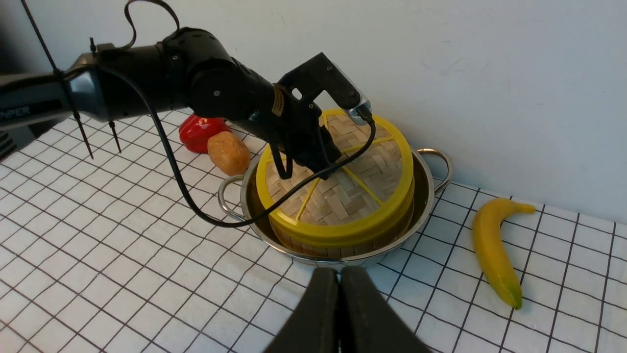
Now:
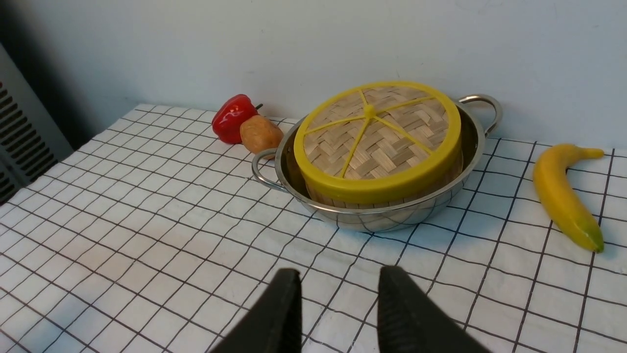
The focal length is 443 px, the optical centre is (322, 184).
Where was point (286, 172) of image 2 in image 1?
[250, 201]
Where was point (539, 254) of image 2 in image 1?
[468, 303]
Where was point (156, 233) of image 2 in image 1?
[120, 244]
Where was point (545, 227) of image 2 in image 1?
[477, 278]
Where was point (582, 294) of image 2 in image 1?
[498, 345]
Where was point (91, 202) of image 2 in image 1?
[52, 203]
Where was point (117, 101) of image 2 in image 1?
hidden
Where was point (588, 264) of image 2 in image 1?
[507, 318]
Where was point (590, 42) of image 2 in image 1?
[535, 116]
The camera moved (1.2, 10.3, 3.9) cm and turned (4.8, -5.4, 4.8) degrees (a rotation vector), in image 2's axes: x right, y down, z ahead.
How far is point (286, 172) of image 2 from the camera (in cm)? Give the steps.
Same point in image 1: (250, 201)
Lens distortion: small
With the camera's turn undone = (250, 201) rotated by (-4.8, 5.4, -4.8) degrees = (295, 242)
Shift in y = 242 - 172 = 70 px
Pixels from centre = 242 - 184 = 58 px
Depth = (focal length * move down - pixels from centre * move ahead) / shift = (443 * 10.3 - 58 * 3.9) / 70 = (4562.9 - 226.2) / 70 = 4336.7 / 70 = 62.0 cm
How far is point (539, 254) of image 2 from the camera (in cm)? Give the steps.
Same point in image 1: (468, 303)
Lens distortion: small
With the camera's turn undone = (468, 303) rotated by (-4.8, 5.4, -4.8) degrees = (532, 334)
Shift in y = 334 - 254 = 80 px
Pixels from centre = 334 - 184 = 150 px
Depth = (focal length * move down - pixels from centre * move ahead) / shift = (443 * 10.3 - 150 * 3.9) / 80 = (4562.9 - 585) / 80 = 3977.9 / 80 = 49.7 cm
